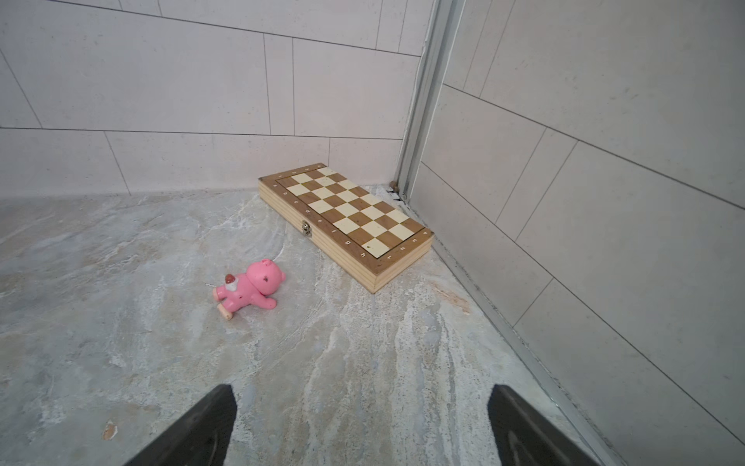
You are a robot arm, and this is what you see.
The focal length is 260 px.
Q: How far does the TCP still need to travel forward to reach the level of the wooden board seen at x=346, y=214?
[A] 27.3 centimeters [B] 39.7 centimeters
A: [A]
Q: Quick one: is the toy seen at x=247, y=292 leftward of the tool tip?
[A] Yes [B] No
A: [A]
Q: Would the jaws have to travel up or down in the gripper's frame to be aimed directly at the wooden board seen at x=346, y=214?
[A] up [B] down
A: [B]
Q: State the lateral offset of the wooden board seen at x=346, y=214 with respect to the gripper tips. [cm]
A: left: 1.3 centimeters
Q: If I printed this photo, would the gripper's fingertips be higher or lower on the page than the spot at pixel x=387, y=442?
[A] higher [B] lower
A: [A]
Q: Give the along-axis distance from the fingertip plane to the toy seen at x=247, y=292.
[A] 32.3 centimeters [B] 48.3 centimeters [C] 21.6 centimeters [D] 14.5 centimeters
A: [D]
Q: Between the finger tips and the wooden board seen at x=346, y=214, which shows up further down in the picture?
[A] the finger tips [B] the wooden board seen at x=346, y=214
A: [A]
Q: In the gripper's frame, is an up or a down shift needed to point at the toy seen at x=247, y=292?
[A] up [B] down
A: [B]
